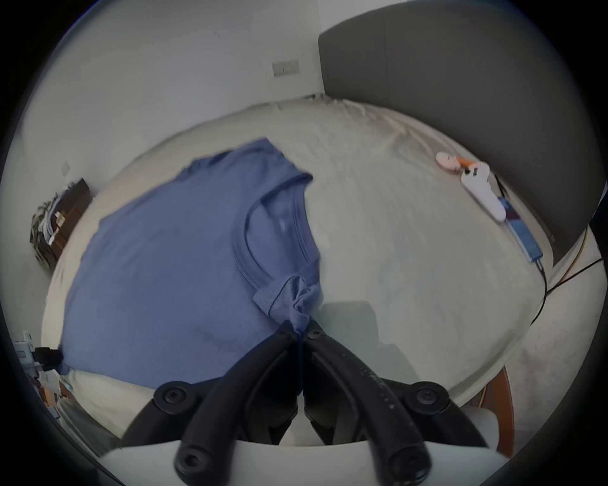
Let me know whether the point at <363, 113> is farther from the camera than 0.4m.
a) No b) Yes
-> b
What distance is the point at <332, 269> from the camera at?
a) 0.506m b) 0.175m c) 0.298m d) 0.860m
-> b
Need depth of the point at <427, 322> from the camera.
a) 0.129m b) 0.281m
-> a
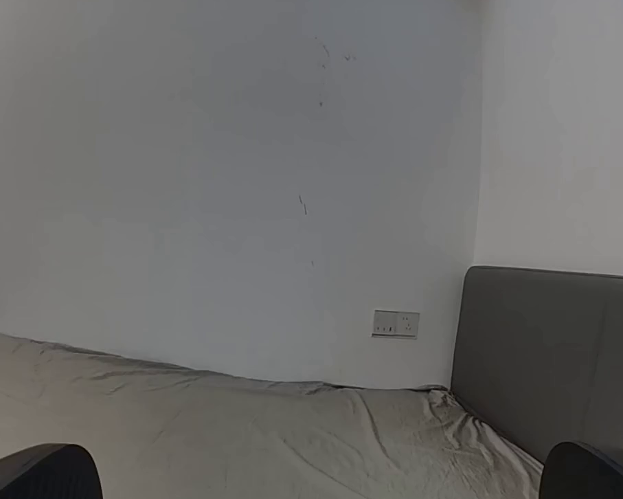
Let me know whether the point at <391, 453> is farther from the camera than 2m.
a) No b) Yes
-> a
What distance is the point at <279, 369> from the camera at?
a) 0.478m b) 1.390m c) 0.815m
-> b
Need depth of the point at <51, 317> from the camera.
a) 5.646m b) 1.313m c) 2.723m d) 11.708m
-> b
